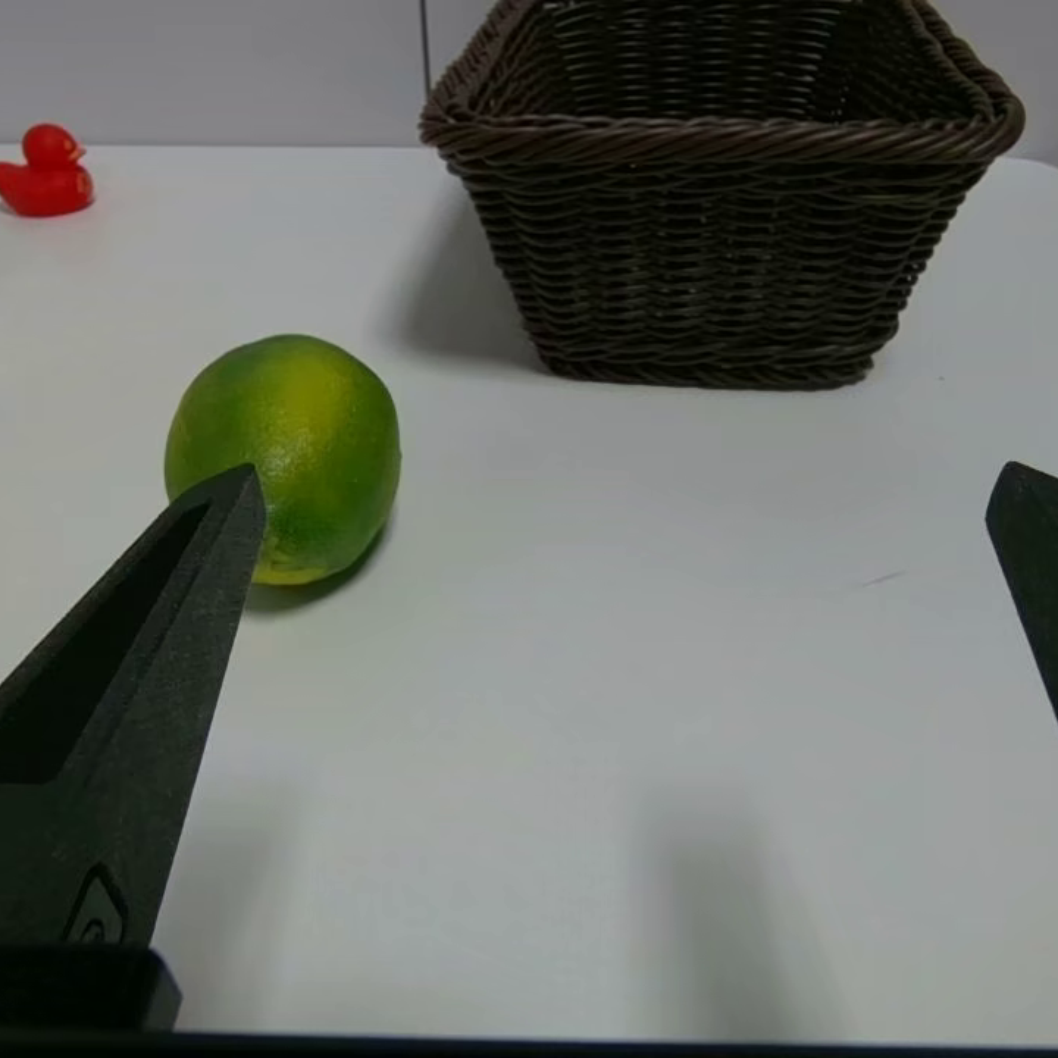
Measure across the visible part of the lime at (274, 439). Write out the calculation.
Physical size ≈ 6.7 cm
Opposite edges: (202, 369), (378, 539)
Size in the image = √((378 - 202)² + (539 - 369)²) = 245 px
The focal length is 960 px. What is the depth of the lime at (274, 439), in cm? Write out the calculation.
Depth = focal length · physical size / size in the image = 960 · 6.7 / 245 = 26.3 cm
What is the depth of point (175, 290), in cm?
44.8
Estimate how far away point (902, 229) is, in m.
0.32
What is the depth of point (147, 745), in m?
0.09
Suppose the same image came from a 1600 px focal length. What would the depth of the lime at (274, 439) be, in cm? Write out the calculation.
Depth = focal length · physical size / size in the image = 1600 · 6.7 / 245 = 43.8 cm
